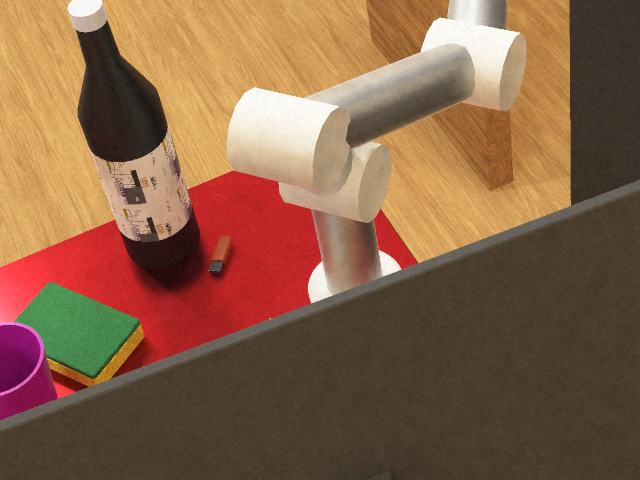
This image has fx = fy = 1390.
Which of these is closer to the viewer: the sponge near <81, 333> or pixel <562, 197>? sponge near <81, 333>
Along the viewing direction, how far away is pixel <594, 113>? Report lengths in metres. Digits only. 1.6
How far from the camera would you say pixel <619, 92> is? Report lengths in metres. Digits only. 1.5
Estimate how far from the lens the plug near <221, 254> is. Report lengths in metres. Digits only. 1.4
What is the true 3D distance from the bottle near <132, 147> to the sponge near <81, 333>? Report lengths in metres. Digits only. 0.2
